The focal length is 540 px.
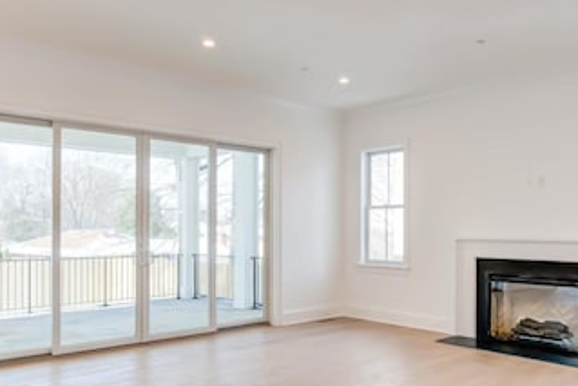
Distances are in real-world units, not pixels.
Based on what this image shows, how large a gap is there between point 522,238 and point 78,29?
4631 mm

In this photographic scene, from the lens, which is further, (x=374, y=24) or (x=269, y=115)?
(x=269, y=115)

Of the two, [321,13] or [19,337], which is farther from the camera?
[19,337]

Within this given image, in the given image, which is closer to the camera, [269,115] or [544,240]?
[544,240]

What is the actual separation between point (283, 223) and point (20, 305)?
3071 mm

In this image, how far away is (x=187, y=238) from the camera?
6.38 m

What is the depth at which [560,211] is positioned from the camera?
5372 mm

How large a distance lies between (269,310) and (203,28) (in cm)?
373

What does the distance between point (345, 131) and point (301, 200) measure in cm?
126

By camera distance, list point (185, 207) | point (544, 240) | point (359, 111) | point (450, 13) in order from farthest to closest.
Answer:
point (359, 111), point (185, 207), point (544, 240), point (450, 13)

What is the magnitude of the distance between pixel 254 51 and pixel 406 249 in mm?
3167

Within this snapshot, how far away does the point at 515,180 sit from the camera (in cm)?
580

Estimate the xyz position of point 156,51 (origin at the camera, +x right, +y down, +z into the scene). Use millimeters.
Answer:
(-1196, -1282, 5351)

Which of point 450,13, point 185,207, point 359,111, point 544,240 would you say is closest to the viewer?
point 450,13

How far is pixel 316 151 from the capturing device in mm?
7488

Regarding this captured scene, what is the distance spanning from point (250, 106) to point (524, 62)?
3.18 meters

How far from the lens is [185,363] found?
4.99m

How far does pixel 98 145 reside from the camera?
5.79 metres

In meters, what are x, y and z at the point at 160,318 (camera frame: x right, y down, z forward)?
(-1.41, 1.41, 6.09)

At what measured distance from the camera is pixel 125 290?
5885 millimetres

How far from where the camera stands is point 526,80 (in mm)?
5746

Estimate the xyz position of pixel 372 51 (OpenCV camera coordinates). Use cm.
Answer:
(78, -128, 509)

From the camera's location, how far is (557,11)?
401 cm
